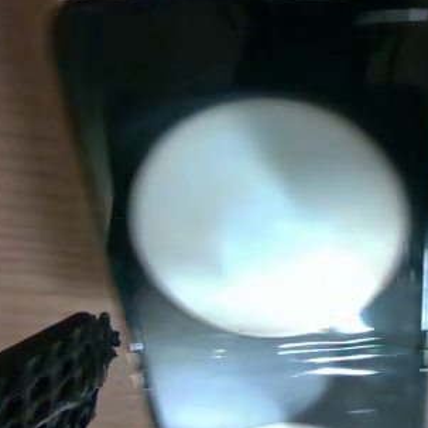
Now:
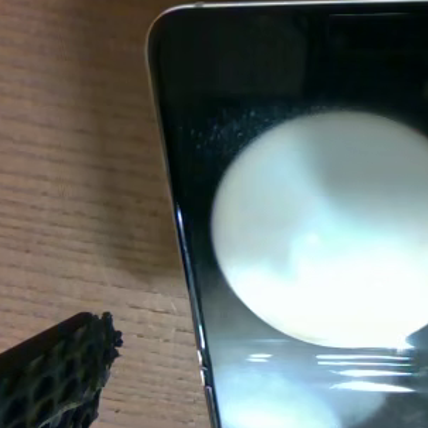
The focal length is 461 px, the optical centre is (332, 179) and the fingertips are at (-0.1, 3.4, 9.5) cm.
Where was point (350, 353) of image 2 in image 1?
[288, 341]
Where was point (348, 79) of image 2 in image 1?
[263, 66]
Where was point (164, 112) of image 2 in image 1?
[70, 106]
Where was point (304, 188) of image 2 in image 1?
[227, 180]
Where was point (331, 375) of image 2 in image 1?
[271, 365]
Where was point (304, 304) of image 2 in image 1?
[237, 297]
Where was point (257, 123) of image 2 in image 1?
[172, 114]
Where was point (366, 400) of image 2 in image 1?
[307, 387]
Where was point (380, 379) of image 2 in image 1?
[321, 365]
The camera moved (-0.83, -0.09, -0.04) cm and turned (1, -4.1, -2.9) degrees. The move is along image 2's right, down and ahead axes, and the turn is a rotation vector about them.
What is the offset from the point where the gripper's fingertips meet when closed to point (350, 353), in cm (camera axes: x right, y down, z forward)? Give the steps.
Match in image 1: (288, 341)
Lens distortion: small
Corrected for the turn = (288, 341) rotated by (-1, 4.1, 2.9) degrees = (313, 348)
Parallax in x = 313 - 350 = -37 px
Pixels from centre = 313 - 332 = -19 px
Depth = (focal length * move right - pixels from centre * move ahead) / parallax = (461 * (-0.83) - (-19) * (-0.04)) / (-37) = (-382.63 - 0.76) / (-37) = -383.39 / (-37) = 10.4 cm
Right of the camera = (x - centre x) * depth / focal length = (350 - 332) * 10.4 / 461 = 0.4 cm
Down from the camera = (y - centre y) * depth / focal length = (353 - 179) * 10.4 / 461 = 3.9 cm
From the fingertips = (right, down, depth) - fingertips = (0.4, 3.9, 10.4) - (-0.1, 3.4, 9.5) = (0.5, 0.5, 0.9) cm
Between the fingers? maybe
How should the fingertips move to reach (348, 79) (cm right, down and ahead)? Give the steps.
Match in image 1: (263, 66)
Lens distortion: small
Corrected for the turn = (263, 66) rotated by (-1, 4.1, 2.9) degrees = (302, 73)
Parallax in x = 302 - 348 = -46 px
Pixels from centre = 302 - 332 = -30 px
Depth = (focal length * move right - pixels from centre * move ahead) / parallax = (461 * (-0.83) - (-30) * (-0.04)) / (-46) = (-382.63 - 1.2) / (-46) = -383.83 / (-46) = 8.3 cm
Right of the camera = (x - centre x) * depth / focal length = (348 - 332) * 8.3 / 461 = 0.3 cm
Down from the camera = (y - centre y) * depth / focal length = (79 - 179) * 8.3 / 461 = -1.8 cm
From the fingertips = (right, down, depth) - fingertips = (0.3, -1.8, 8.3) - (-0.1, 3.4, 9.5) = (0.4, -5.2, -1.2) cm
Between the fingers? no
